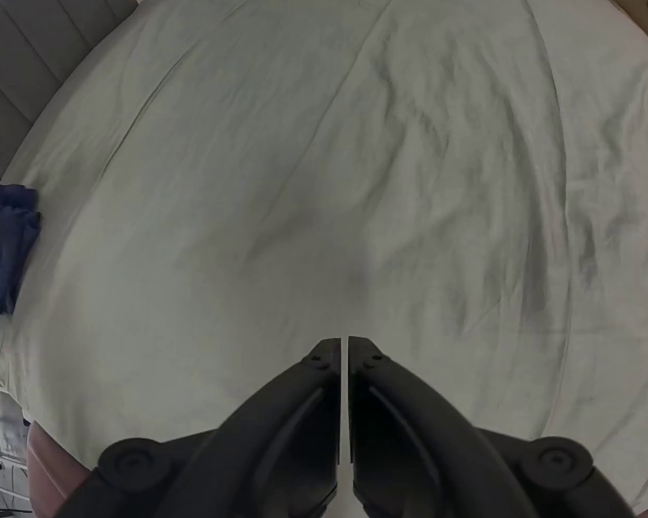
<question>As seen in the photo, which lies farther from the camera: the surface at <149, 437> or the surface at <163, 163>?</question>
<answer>the surface at <163, 163></answer>
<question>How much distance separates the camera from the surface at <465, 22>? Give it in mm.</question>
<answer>approximately 269 millimeters</answer>
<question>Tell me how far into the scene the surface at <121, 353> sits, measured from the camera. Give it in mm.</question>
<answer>approximately 203 millimeters</answer>
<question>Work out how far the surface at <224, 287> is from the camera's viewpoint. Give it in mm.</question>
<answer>approximately 206 millimeters</answer>
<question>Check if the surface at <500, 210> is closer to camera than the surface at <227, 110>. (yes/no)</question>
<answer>yes</answer>
